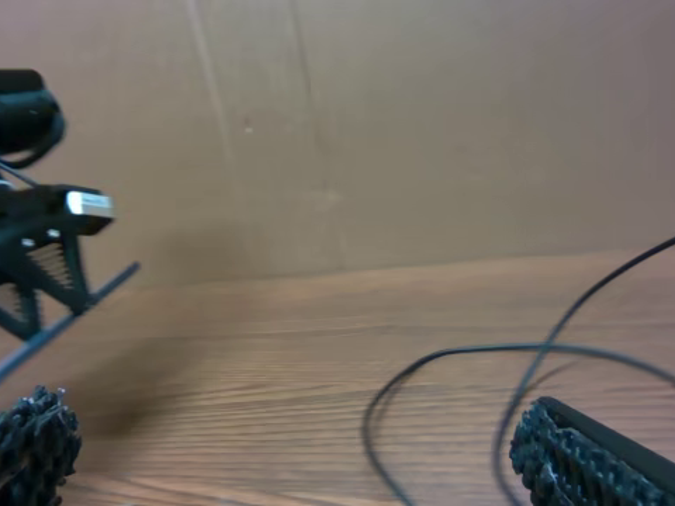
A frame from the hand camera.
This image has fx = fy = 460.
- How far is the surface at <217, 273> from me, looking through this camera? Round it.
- 0.70 m
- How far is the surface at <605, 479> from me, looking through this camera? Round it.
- 0.08 m
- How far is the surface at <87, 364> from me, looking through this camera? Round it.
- 0.56 m
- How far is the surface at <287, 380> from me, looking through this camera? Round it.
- 0.44 m
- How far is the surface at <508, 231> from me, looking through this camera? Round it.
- 0.57 m
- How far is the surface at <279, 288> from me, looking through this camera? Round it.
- 0.64 m
